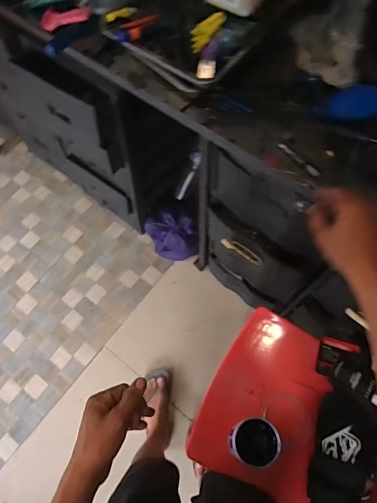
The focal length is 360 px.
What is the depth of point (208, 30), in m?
0.663
